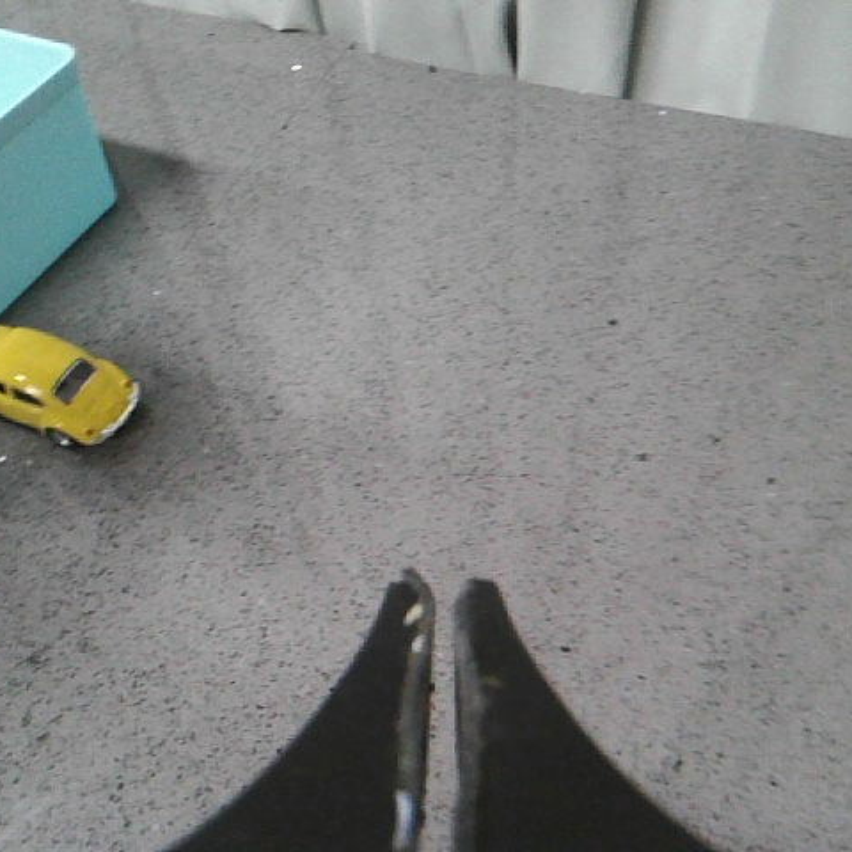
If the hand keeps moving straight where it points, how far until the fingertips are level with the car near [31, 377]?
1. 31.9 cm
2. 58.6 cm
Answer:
1. 31.9 cm
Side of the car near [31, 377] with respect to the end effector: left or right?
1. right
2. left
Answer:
2. left
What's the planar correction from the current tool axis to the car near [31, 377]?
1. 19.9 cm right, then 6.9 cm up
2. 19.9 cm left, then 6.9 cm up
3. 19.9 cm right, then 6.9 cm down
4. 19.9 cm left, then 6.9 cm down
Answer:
4. 19.9 cm left, then 6.9 cm down
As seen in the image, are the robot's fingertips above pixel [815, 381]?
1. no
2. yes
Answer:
1. no
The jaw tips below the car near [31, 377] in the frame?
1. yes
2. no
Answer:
1. yes
